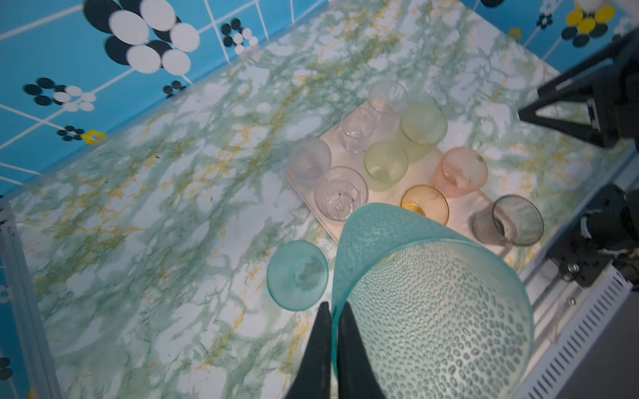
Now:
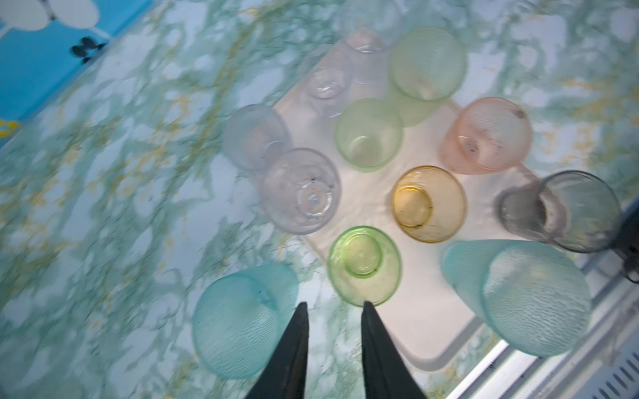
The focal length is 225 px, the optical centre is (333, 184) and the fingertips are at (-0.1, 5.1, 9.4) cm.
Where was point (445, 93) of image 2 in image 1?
[433, 142]
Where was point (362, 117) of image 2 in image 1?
[379, 153]
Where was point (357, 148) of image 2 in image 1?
[374, 173]
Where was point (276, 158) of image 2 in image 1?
[324, 172]
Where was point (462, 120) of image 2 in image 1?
[444, 161]
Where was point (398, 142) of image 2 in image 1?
[404, 169]
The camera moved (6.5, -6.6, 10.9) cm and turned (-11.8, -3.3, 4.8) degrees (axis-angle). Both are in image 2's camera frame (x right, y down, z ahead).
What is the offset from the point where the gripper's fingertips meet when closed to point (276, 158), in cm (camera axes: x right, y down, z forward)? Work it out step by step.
Match in image 1: (324, 172)
Lens distortion: small
Without the rotation = (324, 172) rotated by (11.8, 3.3, -4.8) degrees = (334, 125)
Shift in x = 334 − 276 = 58 px
Pixels from centre = 334 − 333 = 1 px
Depth = (focal length × move right − pixels from centre × move ahead) / shift = (225 × 6.5 − 1 × 10.9) / 58 = (1462.5 − 10.9) / 58 = 1451.6 / 58 = 25.0 cm
Right of the camera = (x − centre x) × depth / focal length = (276 − 333) × 25.0 / 225 = -6.3 cm
Down from the camera = (y − centre y) × depth / focal length = (158 − 184) × 25.0 / 225 = -2.9 cm
From the fingertips = (right, down, depth) − fingertips = (-6.3, -2.9, 25.0) − (-0.1, 5.1, 9.4) = (-6.2, -8.0, 15.6) cm
Between the fingers? no
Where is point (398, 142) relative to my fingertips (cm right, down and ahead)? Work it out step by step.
Match in image 1: (404, 169)
Lens distortion: small
Without the rotation = (404, 169) rotated by (11.8, 3.3, -4.8) degrees = (418, 113)
Shift in y = 113 − 142 = -29 px
Pixels from centre = 113 − 184 = -71 px
Depth = (focal length × move down − pixels from centre × move ahead) / shift = (225 × (-6.6) − (-71) × 10.9) / (-29) = (-1485 − (-773.9)) / (-29) = -711.1 / (-29) = 24.5 cm
Right of the camera ≈ 7.1 cm
Down from the camera ≈ -4.3 cm
From the fingertips = (right, down, depth) − fingertips = (7.1, -4.3, 24.5) − (-0.1, 5.1, 9.4) = (7.2, -9.4, 15.1) cm
Between the fingers? no
